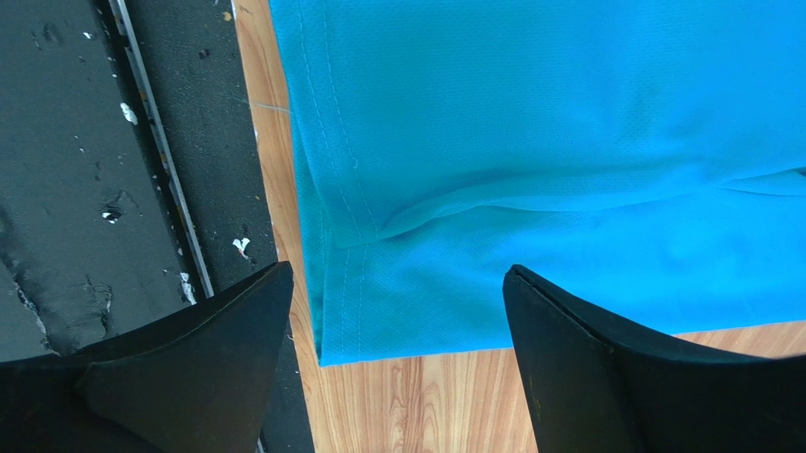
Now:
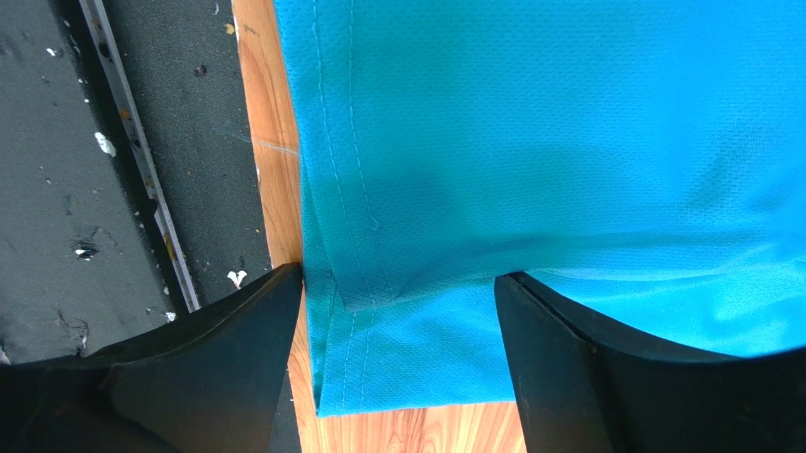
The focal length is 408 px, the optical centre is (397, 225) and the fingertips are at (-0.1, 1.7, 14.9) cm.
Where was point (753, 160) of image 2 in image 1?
[665, 93]
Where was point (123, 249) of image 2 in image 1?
[143, 211]
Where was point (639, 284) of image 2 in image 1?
[592, 213]
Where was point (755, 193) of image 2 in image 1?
[673, 123]
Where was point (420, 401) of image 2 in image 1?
[413, 347]
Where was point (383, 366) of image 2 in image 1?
[376, 314]
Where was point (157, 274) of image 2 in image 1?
[172, 235]
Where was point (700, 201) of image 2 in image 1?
[629, 133]
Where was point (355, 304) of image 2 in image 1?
[344, 237]
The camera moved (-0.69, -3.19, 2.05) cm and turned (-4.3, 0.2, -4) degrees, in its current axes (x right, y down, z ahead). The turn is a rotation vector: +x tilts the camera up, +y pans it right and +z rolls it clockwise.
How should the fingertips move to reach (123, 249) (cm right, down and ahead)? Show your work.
Same point in image 1: (143, 211)
Lens distortion: small
Corrected for the turn = (143, 211) rotated by (4.3, -0.2, 4) degrees = (142, 162)
Parallax in y = 162 - 249 = -87 px
Pixels from centre = 162 - 225 = -63 px
Depth = (focal length * move down - pixels from centre * move ahead) / parallax = (408 * (-3.19) - (-63) * 2.05) / (-87) = (-1301.52 - (-129.15)) / (-87) = -1172.37 / (-87) = 13.5 cm
Right of the camera = (x - centre x) * depth / focal length = (123 - 397) * 13.5 / 408 = -9.1 cm
Down from the camera = (y - centre y) * depth / focal length = (249 - 225) * 13.5 / 408 = 0.8 cm
From the fingertips = (right, down, depth) - fingertips = (-9.1, 0.8, 13.5) - (-0.1, 1.7, 14.9) = (-9.0, -0.9, -1.4) cm
Would closing now pinch that exact spot? no
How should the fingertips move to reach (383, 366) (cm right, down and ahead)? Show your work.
Same point in image 1: (376, 314)
Lens distortion: small
Corrected for the turn = (376, 314) rotated by (4.3, -0.2, 4) degrees = (370, 281)
Parallax in y = 281 - 366 = -85 px
Pixels from centre = 281 - 225 = 56 px
Depth = (focal length * move down - pixels from centre * move ahead) / parallax = (408 * (-3.19) - 56 * 2.05) / (-85) = (-1301.52 - 114.8) / (-85) = -1416.32 / (-85) = 16.7 cm
Right of the camera = (x - centre x) * depth / focal length = (383 - 397) * 16.7 / 408 = -0.6 cm
Down from the camera = (y - centre y) * depth / focal length = (366 - 225) * 16.7 / 408 = 5.8 cm
From the fingertips = (right, down, depth) - fingertips = (-0.6, 5.8, 16.7) - (-0.1, 1.7, 14.9) = (-0.5, 4.1, 1.8) cm
Would closing now pinch that exact spot? no
